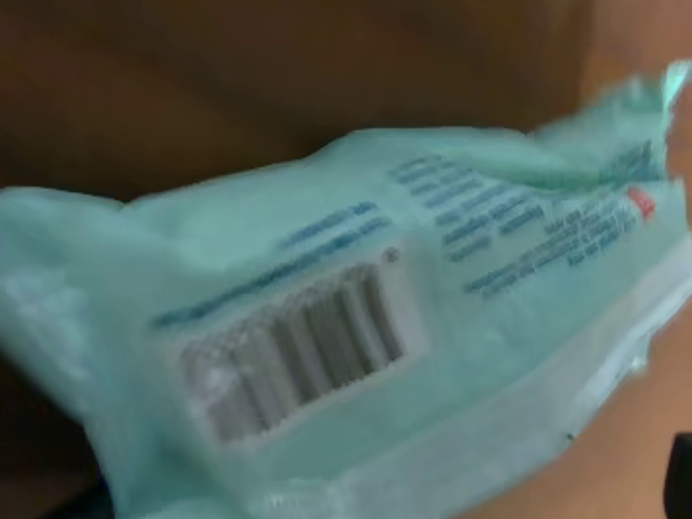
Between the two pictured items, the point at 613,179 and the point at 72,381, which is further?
the point at 613,179

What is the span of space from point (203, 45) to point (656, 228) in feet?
0.259

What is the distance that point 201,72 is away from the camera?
8.9cm

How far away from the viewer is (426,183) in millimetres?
89

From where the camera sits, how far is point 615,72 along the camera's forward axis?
0.521 feet

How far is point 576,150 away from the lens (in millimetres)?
114

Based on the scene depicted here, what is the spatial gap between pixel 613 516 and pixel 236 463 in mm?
244

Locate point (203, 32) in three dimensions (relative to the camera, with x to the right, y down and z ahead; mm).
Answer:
(-19, -31, 87)

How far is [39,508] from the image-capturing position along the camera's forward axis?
92 mm

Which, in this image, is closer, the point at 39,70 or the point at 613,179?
the point at 39,70

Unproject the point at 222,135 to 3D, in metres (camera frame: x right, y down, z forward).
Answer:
(-0.018, -0.018, 0.094)

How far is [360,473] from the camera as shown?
0.077m

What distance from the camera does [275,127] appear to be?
9.9 centimetres

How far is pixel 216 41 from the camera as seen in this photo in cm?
8.9

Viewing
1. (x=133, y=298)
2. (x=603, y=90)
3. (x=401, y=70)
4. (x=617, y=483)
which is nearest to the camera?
(x=133, y=298)

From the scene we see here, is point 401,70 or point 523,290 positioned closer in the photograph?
point 523,290

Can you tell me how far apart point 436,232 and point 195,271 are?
31 mm

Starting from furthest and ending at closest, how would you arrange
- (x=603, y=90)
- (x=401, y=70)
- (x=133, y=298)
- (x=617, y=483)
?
(x=617, y=483) → (x=603, y=90) → (x=401, y=70) → (x=133, y=298)

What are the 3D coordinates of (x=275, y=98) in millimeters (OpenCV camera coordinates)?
(-10, -24, 97)

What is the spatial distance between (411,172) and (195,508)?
5.2 cm

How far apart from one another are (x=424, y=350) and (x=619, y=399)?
0.179m

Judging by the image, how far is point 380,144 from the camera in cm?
10.3
